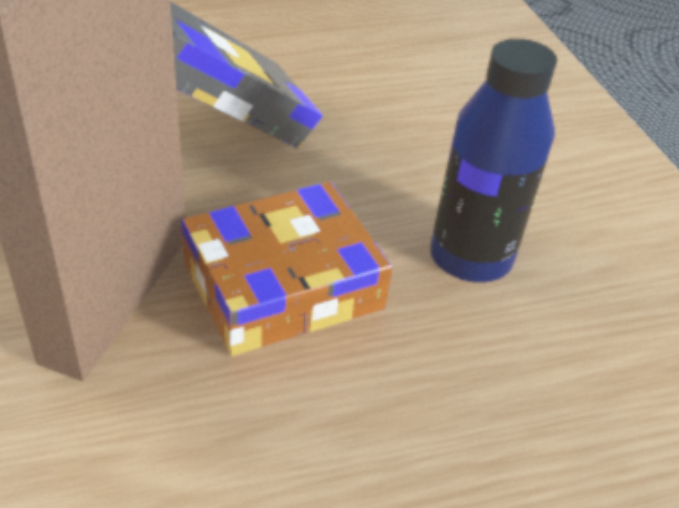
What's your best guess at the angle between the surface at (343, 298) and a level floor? 90 degrees
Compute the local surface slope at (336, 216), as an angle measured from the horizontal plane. 0 degrees
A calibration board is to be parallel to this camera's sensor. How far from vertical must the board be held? 43 degrees
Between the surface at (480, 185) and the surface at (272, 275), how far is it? 4 inches
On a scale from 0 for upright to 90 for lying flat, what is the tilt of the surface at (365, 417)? 90 degrees
